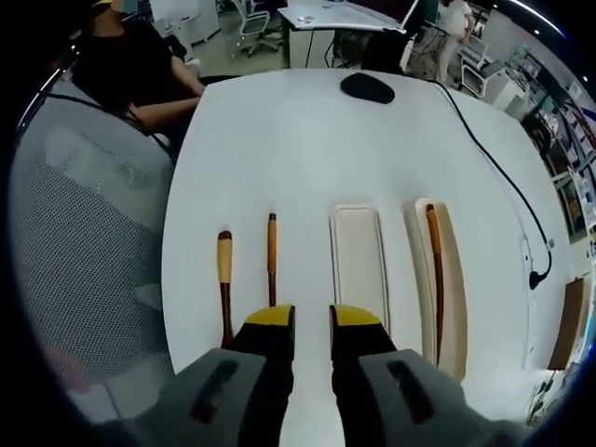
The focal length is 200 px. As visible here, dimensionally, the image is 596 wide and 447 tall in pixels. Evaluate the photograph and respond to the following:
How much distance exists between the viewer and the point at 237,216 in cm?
21.3

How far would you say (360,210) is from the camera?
0.216 meters

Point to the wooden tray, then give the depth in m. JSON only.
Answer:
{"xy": [453, 307], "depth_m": 0.160}

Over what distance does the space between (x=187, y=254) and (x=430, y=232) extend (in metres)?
0.286

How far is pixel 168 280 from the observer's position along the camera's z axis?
0.594 feet

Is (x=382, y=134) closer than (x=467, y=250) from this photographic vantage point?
No

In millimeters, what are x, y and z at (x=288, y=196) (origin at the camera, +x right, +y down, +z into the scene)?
(-22, -25, 223)

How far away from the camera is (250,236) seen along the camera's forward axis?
8.06 inches

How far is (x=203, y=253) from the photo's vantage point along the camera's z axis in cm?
19.6

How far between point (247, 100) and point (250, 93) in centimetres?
2.2

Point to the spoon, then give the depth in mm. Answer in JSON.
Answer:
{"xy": [224, 279], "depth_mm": 181}

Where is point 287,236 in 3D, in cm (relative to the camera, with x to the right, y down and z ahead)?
(-2.1, 1.9, 20.5)

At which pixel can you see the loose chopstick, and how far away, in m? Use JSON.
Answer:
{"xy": [272, 256], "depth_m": 0.194}

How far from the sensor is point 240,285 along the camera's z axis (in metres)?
0.185

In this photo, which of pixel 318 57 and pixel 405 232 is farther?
pixel 318 57

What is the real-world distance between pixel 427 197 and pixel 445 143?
0.466 ft

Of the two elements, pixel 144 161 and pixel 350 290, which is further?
pixel 144 161

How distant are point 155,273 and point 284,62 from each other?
8.062 feet

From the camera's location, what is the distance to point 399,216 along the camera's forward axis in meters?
0.215

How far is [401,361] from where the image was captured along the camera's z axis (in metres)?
0.051
